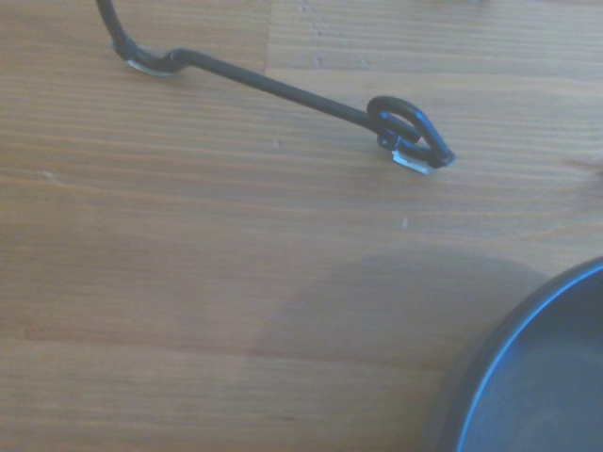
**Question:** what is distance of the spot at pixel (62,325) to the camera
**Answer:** 19.8cm

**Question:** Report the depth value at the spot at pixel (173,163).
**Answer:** 21.0cm

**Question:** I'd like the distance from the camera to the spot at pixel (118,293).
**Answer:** 20.0cm

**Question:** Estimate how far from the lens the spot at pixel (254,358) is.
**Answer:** 19.6cm

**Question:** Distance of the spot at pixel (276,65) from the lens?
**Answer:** 21.9cm

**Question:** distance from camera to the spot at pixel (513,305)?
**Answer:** 20.1cm

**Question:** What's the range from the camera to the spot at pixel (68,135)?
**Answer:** 21.2cm

